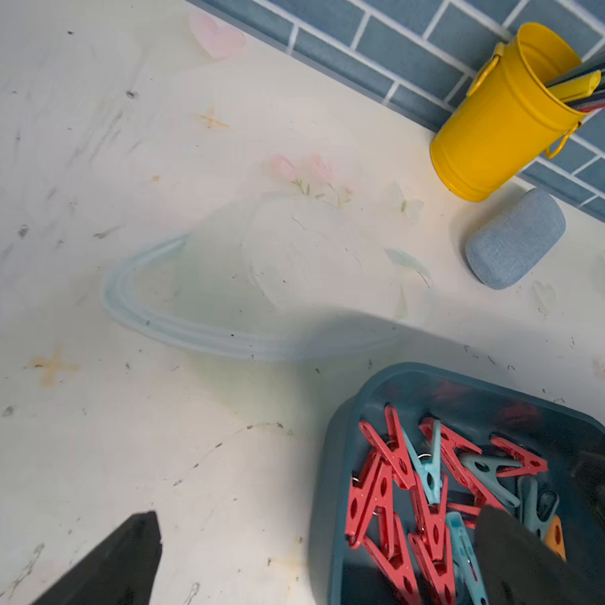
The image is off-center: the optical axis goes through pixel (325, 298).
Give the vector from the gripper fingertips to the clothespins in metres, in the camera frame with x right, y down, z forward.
(0.061, 0.051, 0.155)
